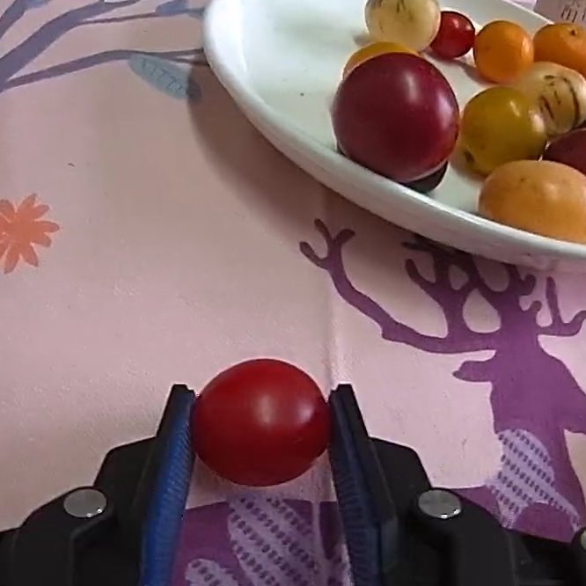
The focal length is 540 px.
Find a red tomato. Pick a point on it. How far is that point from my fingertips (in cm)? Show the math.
Where the fingertips would meet: at (257, 409), depth ≈ 13.1 cm
Red tomato: at (262, 421), depth ≈ 10.8 cm
Forward = object depth - fingertip depth = 10.8 - 13.1 = -2.3 cm
Right of the fingertips ≈ 0.1 cm
Down from the fingertips ≈ -0.3 cm
Straight-line distance = √(forward² + right² + down²) = √((-2.3)² + 0.1² + (-0.3)²) = 2.3 cm
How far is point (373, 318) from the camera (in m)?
0.165
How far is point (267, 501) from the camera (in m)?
0.125
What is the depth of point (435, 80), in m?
0.148
